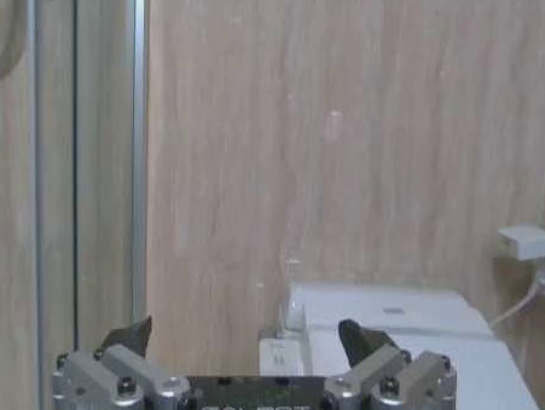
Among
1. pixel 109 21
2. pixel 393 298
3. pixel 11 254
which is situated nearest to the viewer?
pixel 109 21

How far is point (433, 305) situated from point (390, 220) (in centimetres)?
23.3

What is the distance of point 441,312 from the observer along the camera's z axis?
0.869m

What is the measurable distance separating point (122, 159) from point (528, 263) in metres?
1.096

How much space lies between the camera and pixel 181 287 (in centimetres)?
105.7

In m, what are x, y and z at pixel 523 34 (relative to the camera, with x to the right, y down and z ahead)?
(0.637, -0.326, 1.066)

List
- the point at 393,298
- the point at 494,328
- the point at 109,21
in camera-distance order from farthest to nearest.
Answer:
1. the point at 494,328
2. the point at 393,298
3. the point at 109,21

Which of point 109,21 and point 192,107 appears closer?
point 109,21

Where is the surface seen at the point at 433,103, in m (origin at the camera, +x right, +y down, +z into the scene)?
(0.413, -0.196, 1.060)

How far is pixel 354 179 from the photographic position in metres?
1.065

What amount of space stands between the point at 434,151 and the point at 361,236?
9.81 inches

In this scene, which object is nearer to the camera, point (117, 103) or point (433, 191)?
point (117, 103)

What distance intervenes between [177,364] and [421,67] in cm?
88.2

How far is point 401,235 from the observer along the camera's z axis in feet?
3.587

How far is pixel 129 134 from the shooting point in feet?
3.201

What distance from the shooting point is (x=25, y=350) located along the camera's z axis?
3.250ft

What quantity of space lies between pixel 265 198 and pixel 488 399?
58.3 centimetres

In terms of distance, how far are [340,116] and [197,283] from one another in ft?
1.659

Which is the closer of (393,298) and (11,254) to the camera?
(393,298)

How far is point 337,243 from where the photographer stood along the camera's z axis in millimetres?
1081

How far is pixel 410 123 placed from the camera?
1.060 metres

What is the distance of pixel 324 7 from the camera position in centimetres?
101.9

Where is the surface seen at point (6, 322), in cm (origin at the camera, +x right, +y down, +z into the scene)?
(-72.3, 24.0, 99.3)
